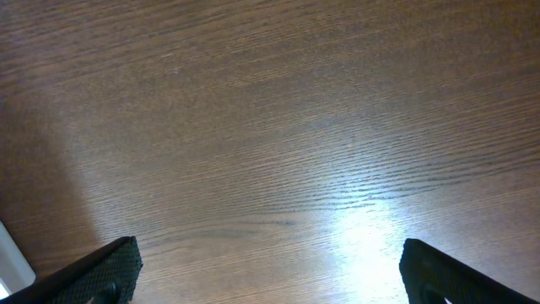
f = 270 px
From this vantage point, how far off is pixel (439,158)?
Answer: around 24.1 cm
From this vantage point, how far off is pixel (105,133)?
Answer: around 22.1 cm
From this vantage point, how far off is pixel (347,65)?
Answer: around 21.2 cm
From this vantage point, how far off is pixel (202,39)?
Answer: around 20.1 cm
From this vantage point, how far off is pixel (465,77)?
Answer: around 21.9 cm
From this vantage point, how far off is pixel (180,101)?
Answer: around 21.5 cm
